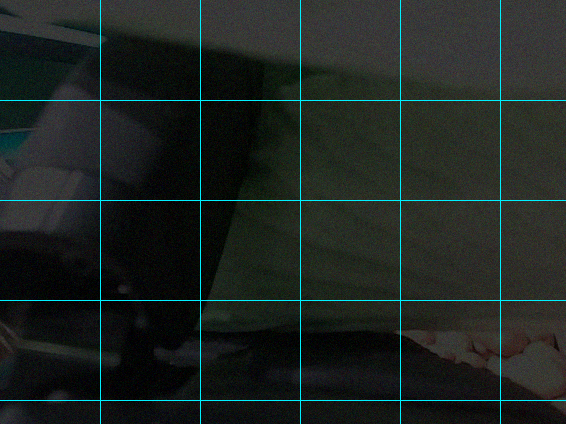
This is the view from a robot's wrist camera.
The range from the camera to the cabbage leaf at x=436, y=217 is 3.3 inches.
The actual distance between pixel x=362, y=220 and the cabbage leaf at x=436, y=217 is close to 0.7 inches.
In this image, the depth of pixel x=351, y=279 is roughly 3.3 inches.
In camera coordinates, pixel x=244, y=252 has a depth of 3.4 inches.
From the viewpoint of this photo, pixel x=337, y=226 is 3.3 inches away.
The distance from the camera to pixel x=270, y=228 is 3.4 inches.
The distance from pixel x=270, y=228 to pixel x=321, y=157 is 0.9 inches.
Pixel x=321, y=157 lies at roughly 3.5 inches from the camera.
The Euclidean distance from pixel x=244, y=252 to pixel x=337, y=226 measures 0.9 inches.
